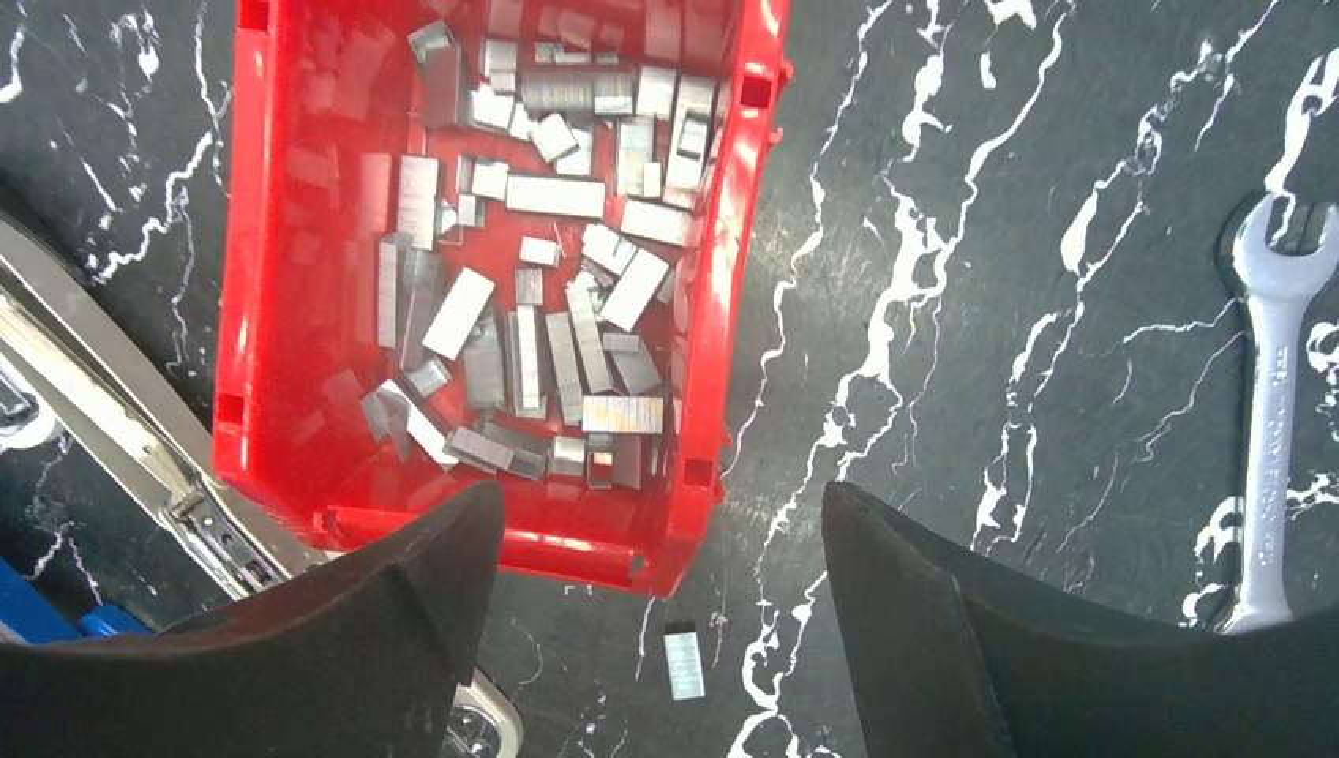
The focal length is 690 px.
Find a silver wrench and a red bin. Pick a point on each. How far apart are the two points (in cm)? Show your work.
Silver wrench: at (1271, 411), depth ≈ 24.3 cm
Red bin: at (239, 316), depth ≈ 15.9 cm
Offset across the image ≈ 31.8 cm
Depth offset = 24.3 - 15.9 = 8.4 cm
Straight-line distance = √(offset across the image² + depth offset²) = √(31.8² + 8.4²) = 32.9 cm
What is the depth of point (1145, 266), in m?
0.238
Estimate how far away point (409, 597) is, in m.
0.098
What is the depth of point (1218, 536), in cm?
25.5
